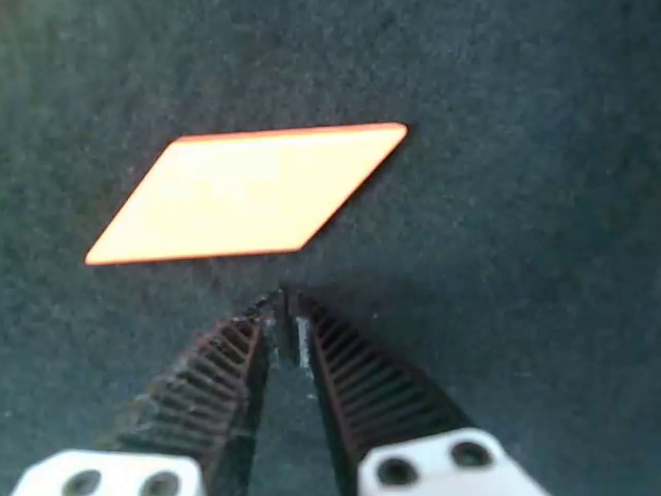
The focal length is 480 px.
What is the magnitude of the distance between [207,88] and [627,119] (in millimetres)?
94

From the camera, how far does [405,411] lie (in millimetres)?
89

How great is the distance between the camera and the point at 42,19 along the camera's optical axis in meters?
0.093

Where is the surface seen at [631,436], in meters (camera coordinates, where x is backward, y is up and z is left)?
(-0.149, -0.058, -0.093)

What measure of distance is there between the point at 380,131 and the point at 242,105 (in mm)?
30

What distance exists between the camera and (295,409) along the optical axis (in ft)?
0.452

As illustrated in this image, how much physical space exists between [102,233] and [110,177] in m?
0.014

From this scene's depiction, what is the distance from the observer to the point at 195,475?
0.073 metres

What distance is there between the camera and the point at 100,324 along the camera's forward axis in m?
0.122

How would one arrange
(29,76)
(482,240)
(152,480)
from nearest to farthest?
(152,480) → (29,76) → (482,240)

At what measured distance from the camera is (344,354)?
4.08 inches

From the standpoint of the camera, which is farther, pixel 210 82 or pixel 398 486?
pixel 210 82

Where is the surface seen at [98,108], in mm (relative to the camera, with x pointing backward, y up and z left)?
(-100, 30, 49)

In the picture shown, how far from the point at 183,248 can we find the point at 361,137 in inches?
1.94

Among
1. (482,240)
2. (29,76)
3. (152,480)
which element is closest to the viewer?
(152,480)

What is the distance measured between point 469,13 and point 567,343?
90 mm

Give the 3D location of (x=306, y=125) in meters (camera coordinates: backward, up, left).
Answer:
(-0.104, 0.027, 0.005)

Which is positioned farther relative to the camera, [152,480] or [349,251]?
[349,251]

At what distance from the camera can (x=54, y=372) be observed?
12.7 centimetres

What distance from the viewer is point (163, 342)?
125 millimetres

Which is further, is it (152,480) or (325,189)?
(325,189)

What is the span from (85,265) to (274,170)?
0.170 feet

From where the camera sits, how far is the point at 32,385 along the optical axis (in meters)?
0.128
